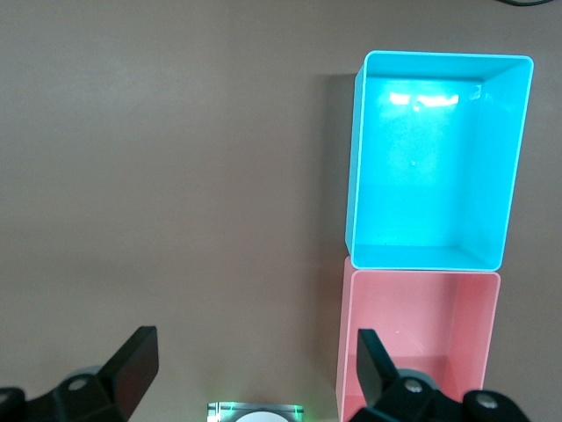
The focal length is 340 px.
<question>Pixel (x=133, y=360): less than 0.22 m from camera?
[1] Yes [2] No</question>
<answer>1</answer>
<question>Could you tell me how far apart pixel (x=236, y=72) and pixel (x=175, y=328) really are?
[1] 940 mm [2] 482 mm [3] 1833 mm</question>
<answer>2</answer>
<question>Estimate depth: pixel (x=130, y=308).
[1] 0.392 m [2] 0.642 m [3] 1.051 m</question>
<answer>2</answer>
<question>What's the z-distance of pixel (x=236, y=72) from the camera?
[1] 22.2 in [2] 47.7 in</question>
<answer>1</answer>
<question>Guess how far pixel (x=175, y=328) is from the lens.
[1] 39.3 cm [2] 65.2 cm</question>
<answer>2</answer>
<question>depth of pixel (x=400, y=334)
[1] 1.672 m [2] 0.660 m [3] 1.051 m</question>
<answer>2</answer>
